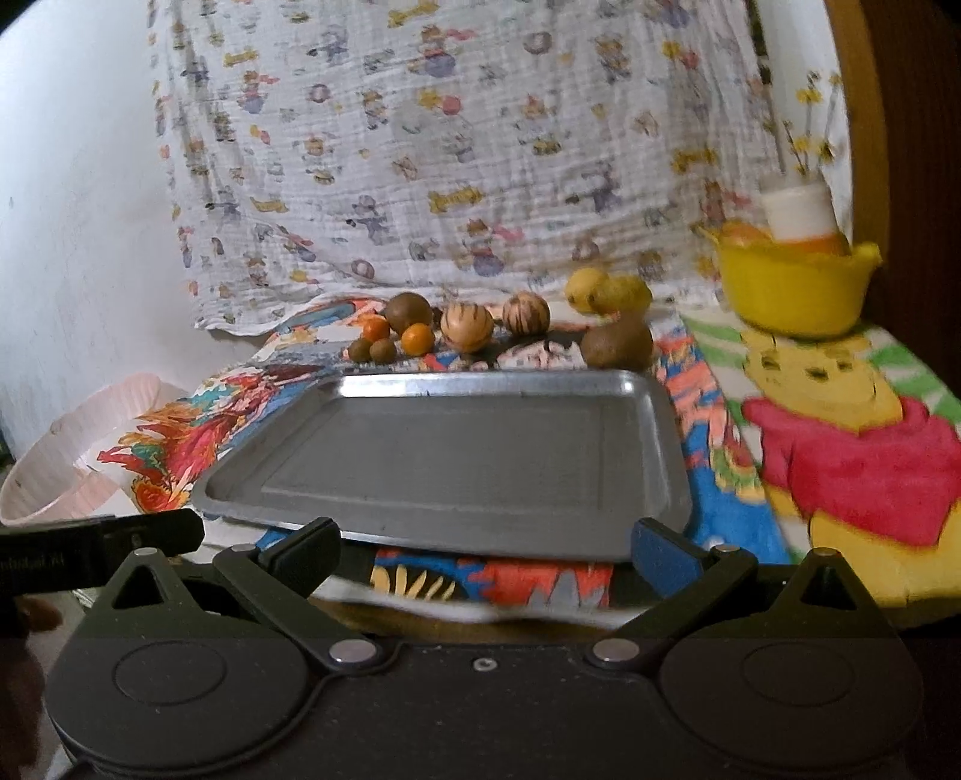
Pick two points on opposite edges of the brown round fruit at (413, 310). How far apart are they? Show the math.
Real size ≈ 5.4 cm
Edge pixels: (386, 317), (429, 306)
Apparent size = √((429 − 386)² + (317 − 306)²) = 44 px
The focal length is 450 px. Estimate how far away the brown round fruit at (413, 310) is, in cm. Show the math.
Depth = focal length × real size ÷ apparent size = 450 × 5.4 ÷ 44 = 55.2 cm
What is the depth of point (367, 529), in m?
0.21
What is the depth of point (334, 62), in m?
0.47
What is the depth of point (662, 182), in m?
0.47
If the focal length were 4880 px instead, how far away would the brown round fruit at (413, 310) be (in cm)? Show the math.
Depth = focal length × real size ÷ apparent size = 4880 × 5.4 ÷ 44 = 598.9 cm
